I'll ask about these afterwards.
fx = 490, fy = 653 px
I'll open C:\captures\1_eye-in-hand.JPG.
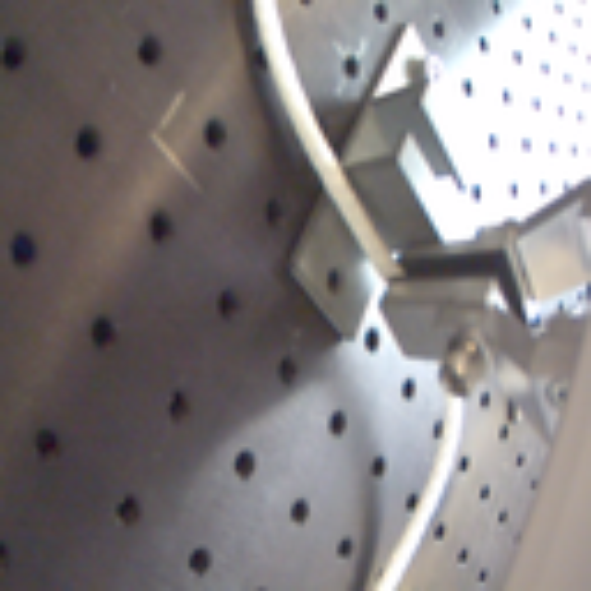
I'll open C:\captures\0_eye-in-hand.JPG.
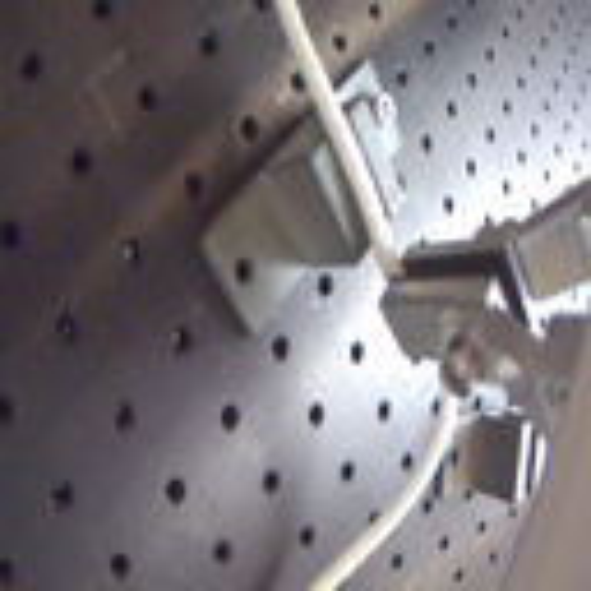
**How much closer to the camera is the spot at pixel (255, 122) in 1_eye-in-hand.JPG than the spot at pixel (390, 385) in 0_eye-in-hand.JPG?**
62 mm.

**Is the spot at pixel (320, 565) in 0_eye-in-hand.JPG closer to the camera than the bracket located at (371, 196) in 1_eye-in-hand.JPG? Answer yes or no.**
No.

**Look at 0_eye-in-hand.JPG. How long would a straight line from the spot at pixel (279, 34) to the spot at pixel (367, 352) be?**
94 mm.

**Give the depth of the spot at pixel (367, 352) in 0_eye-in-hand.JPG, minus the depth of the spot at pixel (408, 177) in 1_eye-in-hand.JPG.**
57 mm.

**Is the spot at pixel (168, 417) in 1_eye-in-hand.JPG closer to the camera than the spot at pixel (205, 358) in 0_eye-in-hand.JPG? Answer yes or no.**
Yes.

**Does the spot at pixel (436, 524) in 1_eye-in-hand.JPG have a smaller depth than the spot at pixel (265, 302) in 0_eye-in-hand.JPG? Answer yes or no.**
No.

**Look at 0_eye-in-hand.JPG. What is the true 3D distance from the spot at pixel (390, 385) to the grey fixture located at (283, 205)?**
76 mm.

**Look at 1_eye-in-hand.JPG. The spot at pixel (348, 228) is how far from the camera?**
147 mm.

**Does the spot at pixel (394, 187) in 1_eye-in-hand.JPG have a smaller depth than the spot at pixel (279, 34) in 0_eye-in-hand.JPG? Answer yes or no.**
Yes.

